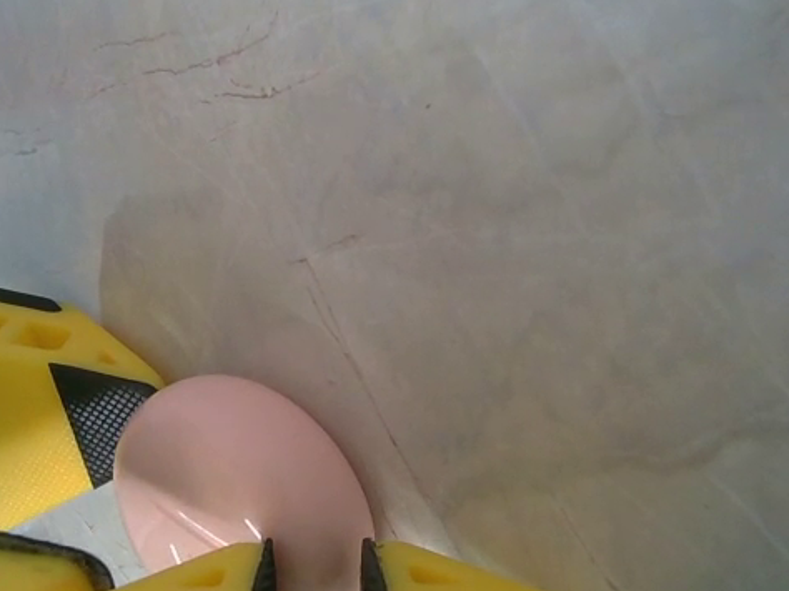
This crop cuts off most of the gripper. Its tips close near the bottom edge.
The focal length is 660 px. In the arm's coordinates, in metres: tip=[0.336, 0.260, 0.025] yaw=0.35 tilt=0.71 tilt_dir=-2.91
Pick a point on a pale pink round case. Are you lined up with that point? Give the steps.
Pale pink round case: at (223, 463)
Spot straight below the gripper: (318, 574)
Offset right in the picture ≈ -0.015 m
Offset up in the picture ≈ 0.014 m
Picture right, in the arm's axes = (cos(yaw), sin(yaw)) = (cos(0.35), sin(0.35)) = (0.939, 0.343)
Picture up, in the arm's axes = (-sin(yaw), cos(yaw)) = (-0.343, 0.939)
Move = offset right × picture right + offset up × picture up = -0.015 × (0.939, 0.343) + 0.014 × (-0.343, 0.939) = (-0.019, 0.008) m
Goal = tip + move = (0.336, 0.260) + (-0.019, 0.008) = (0.317, 0.268) m
Length of the move = √((-0.019)² + 0.008²) = 0.021 m
Lined up (within 0.02 m)? 0.021 ≥ 0.02, so no
